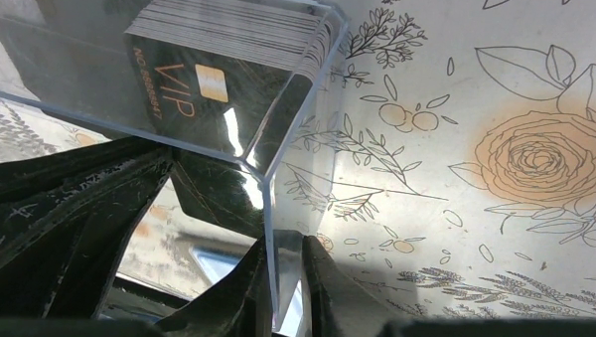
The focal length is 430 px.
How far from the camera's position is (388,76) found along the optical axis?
13.2 cm

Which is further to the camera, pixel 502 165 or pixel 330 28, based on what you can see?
pixel 502 165

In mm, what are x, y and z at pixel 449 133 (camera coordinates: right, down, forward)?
(48, -11, 139)

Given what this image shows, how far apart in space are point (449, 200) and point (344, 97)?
0.058m

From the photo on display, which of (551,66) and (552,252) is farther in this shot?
(552,252)

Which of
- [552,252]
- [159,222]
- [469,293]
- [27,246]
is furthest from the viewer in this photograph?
[159,222]

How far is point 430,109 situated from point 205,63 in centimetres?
7.0

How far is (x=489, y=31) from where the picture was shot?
111 mm

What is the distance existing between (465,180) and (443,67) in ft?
0.155

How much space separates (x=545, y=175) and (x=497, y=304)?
9.1cm

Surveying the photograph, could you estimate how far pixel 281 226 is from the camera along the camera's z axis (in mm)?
140

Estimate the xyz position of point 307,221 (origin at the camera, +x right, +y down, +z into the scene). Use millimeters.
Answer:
(4, 21, 167)

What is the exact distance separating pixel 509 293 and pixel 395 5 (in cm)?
14.4

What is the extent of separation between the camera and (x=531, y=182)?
0.142 meters

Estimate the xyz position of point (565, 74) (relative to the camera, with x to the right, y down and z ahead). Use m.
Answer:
(0.069, -0.024, 0.112)

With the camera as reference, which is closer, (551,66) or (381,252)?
(551,66)

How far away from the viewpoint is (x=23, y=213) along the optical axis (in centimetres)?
10.1

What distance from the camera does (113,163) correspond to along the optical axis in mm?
128

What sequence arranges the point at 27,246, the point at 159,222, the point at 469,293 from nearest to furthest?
the point at 27,246 → the point at 469,293 → the point at 159,222

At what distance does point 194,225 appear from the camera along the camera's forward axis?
0.257 m

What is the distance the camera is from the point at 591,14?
3.94 inches

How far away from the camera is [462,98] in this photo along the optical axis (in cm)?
12.9

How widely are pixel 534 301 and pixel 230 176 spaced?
0.486 feet
